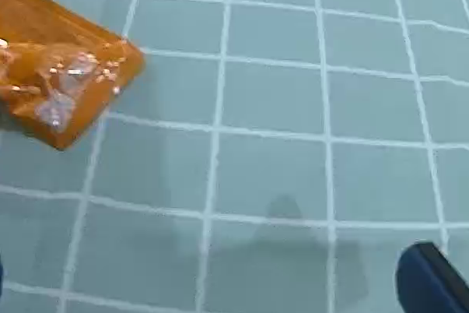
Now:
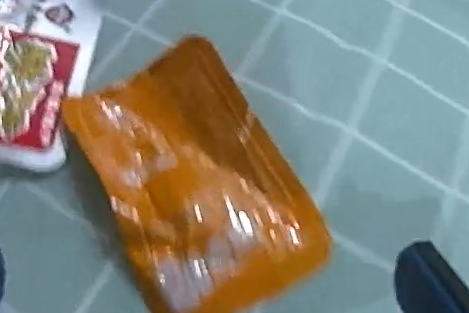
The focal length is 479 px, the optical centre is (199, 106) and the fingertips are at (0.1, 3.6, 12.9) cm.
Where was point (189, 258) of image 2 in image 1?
[52, 95]
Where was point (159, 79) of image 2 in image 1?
out of view
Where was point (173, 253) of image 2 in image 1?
[41, 98]
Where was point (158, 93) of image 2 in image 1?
out of view
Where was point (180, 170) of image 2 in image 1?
[25, 57]
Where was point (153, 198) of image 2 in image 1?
[14, 77]
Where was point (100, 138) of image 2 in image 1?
out of view
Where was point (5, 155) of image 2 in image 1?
out of view
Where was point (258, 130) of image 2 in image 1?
[69, 14]
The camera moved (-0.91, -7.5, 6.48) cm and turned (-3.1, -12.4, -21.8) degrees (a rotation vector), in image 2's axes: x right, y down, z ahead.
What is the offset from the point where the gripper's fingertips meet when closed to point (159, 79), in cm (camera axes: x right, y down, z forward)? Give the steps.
In image 1: out of view, so can't triangulate
Estimated depth ≈ 15.8 cm
Right of the camera = (x - centre x) * depth / focal length = (159 - 199) * 15.8 / 479 = -1.3 cm
Down from the camera = (y - centre y) * depth / focal length = (79 - 106) * 15.8 / 479 = -0.9 cm
Offset = (right, down, depth) - fingertips = (-1.3, -0.9, 15.8) - (0.1, 3.6, 12.9) = (-1.4, -4.5, 2.9) cm
Would closing now pinch that exact spot? no
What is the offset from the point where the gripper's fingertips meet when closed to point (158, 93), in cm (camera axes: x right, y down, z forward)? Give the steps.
In image 1: out of view, so can't triangulate
Estimated depth ≈ 15.6 cm
Right of the camera = (x - centre x) * depth / focal length = (158 - 199) * 15.6 / 479 = -1.3 cm
Down from the camera = (y - centre y) * depth / focal length = (93 - 106) * 15.6 / 479 = -0.4 cm
Offset = (right, down, depth) - fingertips = (-1.3, -0.4, 15.6) - (0.1, 3.6, 12.9) = (-1.4, -4.0, 2.7) cm
Would closing now pinch that exact spot? no
